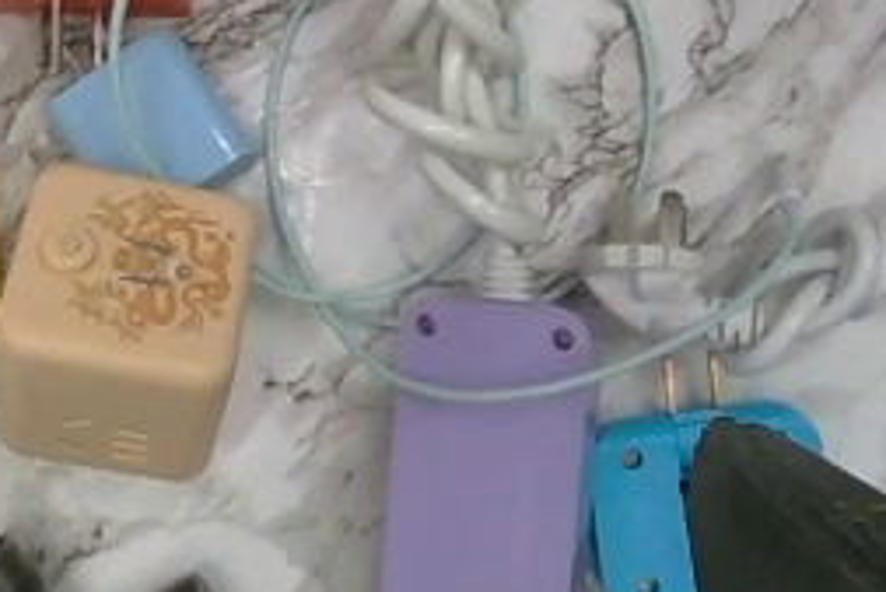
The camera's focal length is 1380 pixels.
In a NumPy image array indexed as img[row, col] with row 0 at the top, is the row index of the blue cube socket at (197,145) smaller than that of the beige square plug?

Yes

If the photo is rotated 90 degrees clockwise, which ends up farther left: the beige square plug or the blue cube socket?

The beige square plug

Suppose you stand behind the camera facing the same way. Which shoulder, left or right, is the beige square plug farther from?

Right

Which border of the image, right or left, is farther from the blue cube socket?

Right

